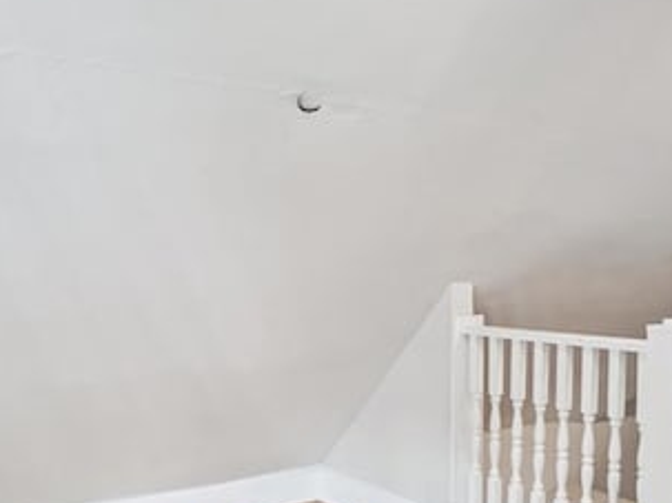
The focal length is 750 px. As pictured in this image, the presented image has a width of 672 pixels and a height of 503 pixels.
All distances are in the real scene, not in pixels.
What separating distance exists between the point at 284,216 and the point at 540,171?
1037 millimetres

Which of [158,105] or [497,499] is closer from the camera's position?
[158,105]

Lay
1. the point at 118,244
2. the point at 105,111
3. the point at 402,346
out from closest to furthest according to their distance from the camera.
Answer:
1. the point at 105,111
2. the point at 118,244
3. the point at 402,346

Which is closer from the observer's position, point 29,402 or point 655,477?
point 655,477

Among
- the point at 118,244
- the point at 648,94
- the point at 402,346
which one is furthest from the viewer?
the point at 402,346

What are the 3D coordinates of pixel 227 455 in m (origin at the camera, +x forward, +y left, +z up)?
(3.44, 0.49, -0.93)

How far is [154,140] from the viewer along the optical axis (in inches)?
82.5

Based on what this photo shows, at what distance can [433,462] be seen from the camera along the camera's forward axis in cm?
320

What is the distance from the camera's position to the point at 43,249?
2.26 meters

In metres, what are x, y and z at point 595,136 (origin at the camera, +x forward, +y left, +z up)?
(2.85, -1.00, 0.44)

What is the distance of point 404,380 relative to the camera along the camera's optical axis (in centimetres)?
337

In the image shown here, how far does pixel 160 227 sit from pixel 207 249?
0.64ft

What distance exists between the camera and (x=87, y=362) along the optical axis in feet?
8.84

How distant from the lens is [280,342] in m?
3.03

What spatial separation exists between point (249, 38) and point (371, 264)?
1.15 metres

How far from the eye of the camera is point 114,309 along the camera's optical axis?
2.57 meters

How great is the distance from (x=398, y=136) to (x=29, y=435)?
5.75 feet

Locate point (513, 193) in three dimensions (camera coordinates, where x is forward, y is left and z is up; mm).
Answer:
(2900, -691, 224)

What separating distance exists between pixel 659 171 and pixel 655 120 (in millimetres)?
373

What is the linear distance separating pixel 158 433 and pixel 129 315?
73 centimetres

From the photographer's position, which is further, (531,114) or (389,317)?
(389,317)

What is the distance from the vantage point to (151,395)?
9.70 ft

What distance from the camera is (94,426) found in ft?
9.66
